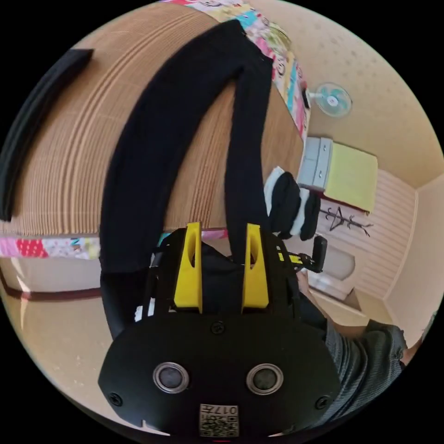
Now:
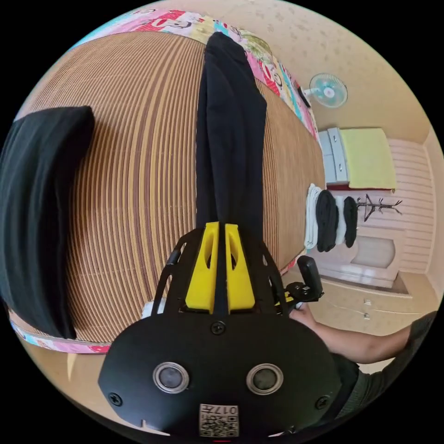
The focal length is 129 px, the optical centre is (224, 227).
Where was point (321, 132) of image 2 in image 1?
[314, 137]
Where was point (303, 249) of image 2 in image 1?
hidden
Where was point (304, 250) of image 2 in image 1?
hidden
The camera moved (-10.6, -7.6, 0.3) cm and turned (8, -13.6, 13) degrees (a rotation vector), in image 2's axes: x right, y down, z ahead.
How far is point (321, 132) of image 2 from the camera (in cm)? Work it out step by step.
In image 1: (314, 137)
Lens distortion: too large to triangulate
Estimated depth ≈ 127.9 cm
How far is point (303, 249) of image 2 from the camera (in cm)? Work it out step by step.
In image 1: hidden, so can't triangulate
Estimated depth ≈ 55.4 cm
